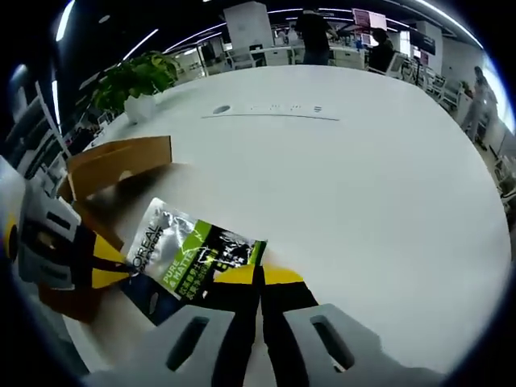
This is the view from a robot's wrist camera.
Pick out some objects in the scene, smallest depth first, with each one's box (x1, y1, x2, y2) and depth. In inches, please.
1. white office chair: [292, 46, 305, 64]; 80.7 in
2. white office chair: [228, 48, 257, 70]; 95.1 in

